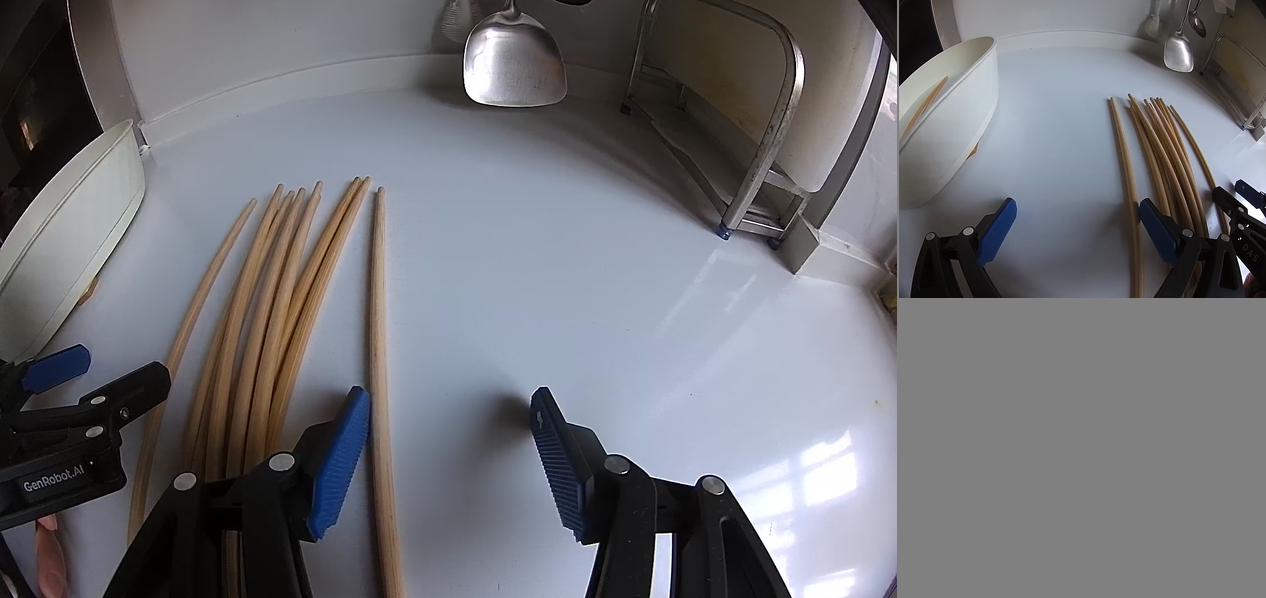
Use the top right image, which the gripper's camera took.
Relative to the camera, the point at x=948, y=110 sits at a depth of 7.6 centimetres.
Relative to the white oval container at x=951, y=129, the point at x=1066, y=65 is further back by 15.8 centimetres.
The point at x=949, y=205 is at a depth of 10.1 centimetres.
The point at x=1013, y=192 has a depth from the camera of 11.8 centimetres.
